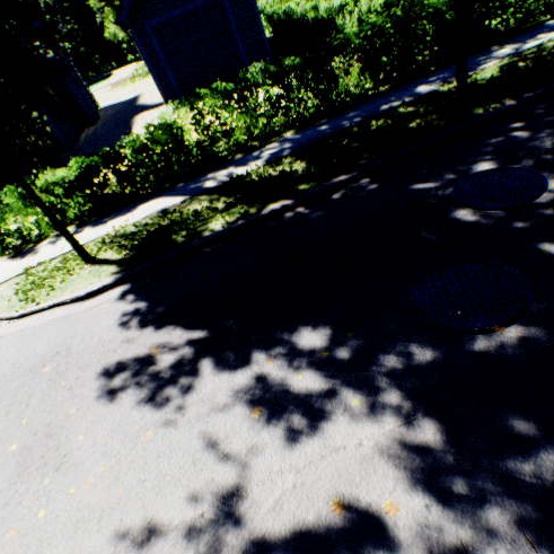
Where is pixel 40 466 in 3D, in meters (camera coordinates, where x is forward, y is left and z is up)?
(3.92, 2.61, -2.11)

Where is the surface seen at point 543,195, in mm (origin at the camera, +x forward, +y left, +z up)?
(4567, -3389, 1010)

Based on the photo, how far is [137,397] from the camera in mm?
4231

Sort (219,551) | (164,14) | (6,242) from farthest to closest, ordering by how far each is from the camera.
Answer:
(164,14) → (6,242) → (219,551)

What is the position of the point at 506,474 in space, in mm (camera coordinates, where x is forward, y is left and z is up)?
(2410, -1648, -1425)

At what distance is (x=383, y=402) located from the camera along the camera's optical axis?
3147 millimetres

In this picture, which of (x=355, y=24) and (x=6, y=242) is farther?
(x=355, y=24)

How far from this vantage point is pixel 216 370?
4.14 m

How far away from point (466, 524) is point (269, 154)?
311 inches

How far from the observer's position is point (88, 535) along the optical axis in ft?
10.2

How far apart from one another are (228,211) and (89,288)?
2.83 metres

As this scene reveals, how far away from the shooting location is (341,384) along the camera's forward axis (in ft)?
11.3

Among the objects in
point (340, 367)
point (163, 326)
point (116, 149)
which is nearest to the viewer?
point (340, 367)

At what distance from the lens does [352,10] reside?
13.6 metres

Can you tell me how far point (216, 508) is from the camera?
2914 millimetres

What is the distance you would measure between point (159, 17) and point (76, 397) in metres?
16.4

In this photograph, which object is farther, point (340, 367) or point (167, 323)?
point (167, 323)

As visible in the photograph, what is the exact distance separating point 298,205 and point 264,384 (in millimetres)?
3667

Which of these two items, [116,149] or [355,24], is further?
[355,24]

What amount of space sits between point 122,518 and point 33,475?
145 centimetres

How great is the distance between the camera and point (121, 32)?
42380mm

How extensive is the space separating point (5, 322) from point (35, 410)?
2.95 m

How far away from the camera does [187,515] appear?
9.68 ft
